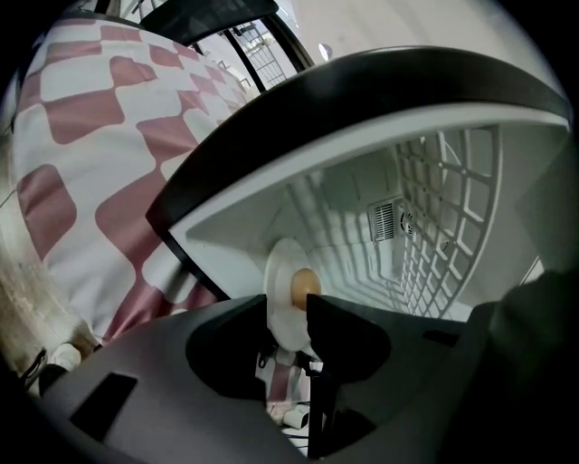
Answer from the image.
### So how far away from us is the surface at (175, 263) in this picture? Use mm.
102

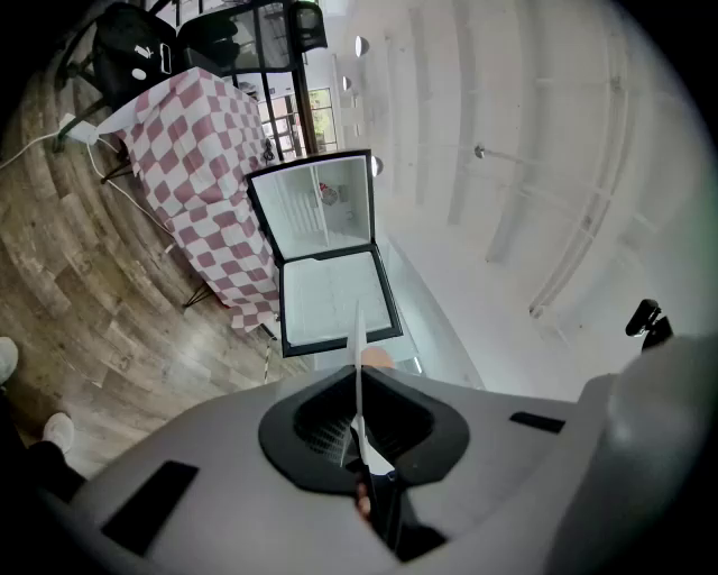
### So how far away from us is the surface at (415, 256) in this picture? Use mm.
2965

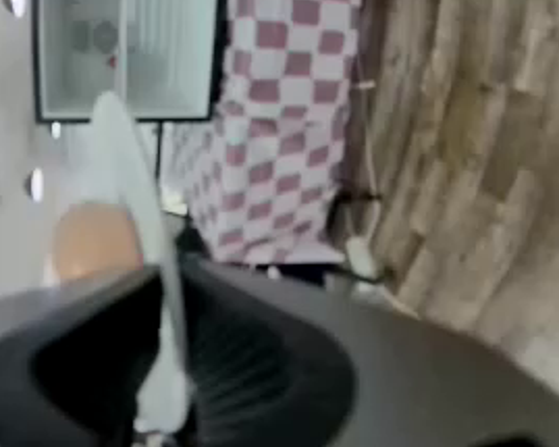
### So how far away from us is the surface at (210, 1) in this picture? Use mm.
605

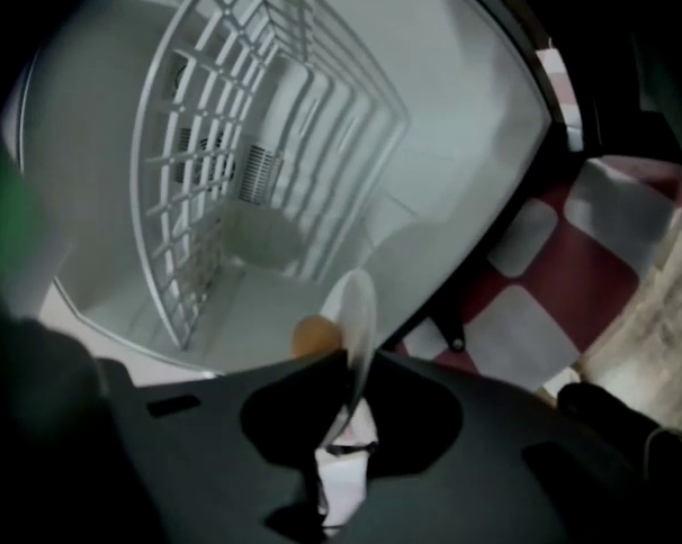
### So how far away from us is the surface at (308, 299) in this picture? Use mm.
324

